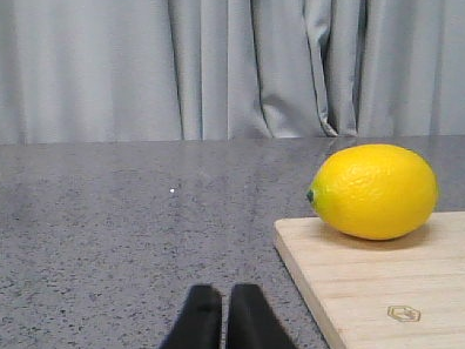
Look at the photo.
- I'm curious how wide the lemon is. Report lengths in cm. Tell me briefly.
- 8.5 centimetres wide.
